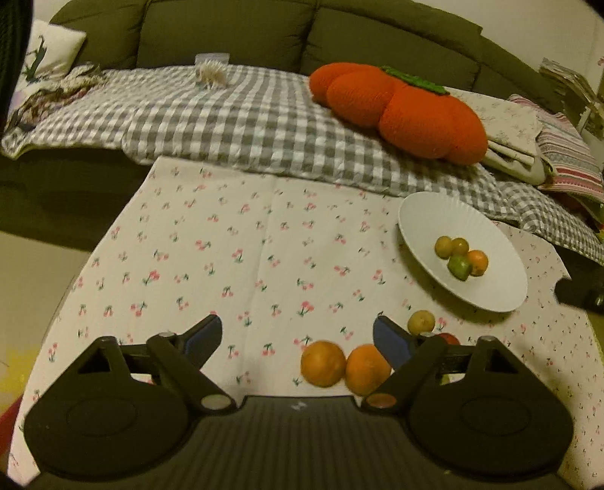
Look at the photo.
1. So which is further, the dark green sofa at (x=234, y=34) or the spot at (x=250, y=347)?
the dark green sofa at (x=234, y=34)
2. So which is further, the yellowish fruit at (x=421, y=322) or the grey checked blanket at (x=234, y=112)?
the grey checked blanket
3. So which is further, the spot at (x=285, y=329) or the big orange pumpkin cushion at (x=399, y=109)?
the big orange pumpkin cushion at (x=399, y=109)
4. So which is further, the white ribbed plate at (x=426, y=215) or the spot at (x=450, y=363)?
the white ribbed plate at (x=426, y=215)
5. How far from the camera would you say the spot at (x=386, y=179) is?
407 millimetres
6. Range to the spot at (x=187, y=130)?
370 millimetres
